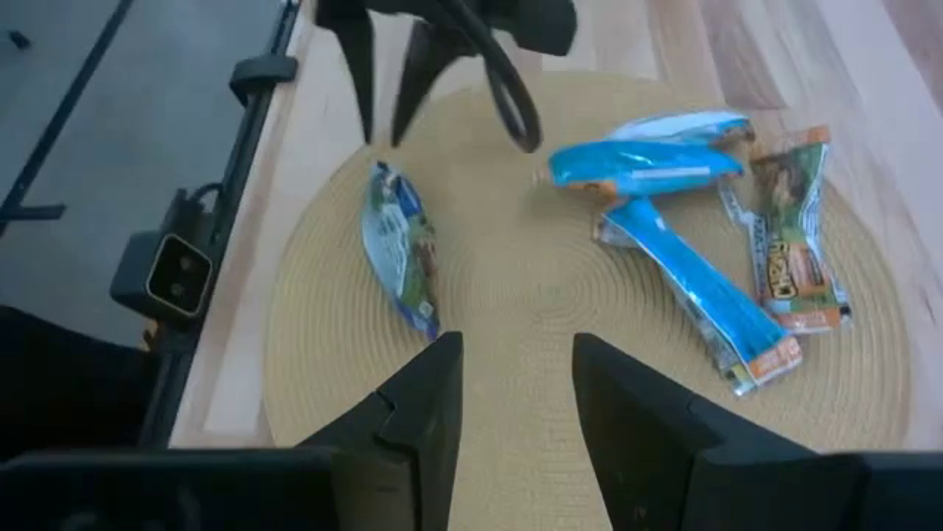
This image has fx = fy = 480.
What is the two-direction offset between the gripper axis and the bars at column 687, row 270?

10.8 cm right, then 3.9 cm down.

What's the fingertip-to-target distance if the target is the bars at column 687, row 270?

Roughly 19.3 cm.

